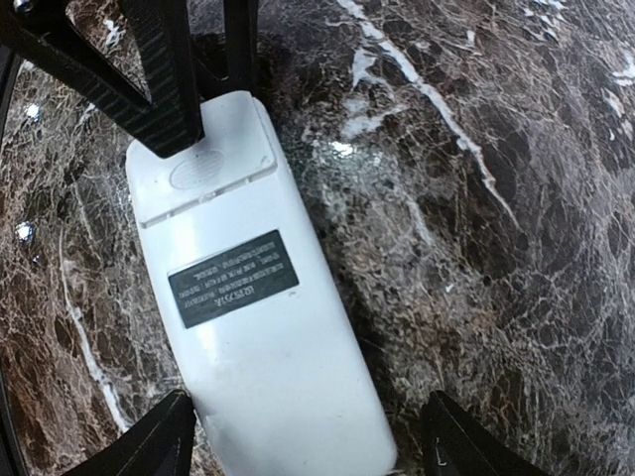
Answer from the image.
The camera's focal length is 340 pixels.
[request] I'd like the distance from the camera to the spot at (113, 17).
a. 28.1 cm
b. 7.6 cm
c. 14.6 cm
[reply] c
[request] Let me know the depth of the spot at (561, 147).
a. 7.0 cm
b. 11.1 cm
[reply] b
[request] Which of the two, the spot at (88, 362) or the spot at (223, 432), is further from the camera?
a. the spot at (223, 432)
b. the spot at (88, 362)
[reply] b
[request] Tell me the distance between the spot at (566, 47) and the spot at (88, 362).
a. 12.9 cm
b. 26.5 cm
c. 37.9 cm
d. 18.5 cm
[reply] b
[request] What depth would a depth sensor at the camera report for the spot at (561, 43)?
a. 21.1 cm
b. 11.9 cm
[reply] b
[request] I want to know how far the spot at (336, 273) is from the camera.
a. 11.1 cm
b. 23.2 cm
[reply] a
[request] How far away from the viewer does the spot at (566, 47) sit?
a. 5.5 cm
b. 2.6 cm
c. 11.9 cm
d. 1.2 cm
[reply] c
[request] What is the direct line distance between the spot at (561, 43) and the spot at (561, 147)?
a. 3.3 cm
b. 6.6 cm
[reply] b
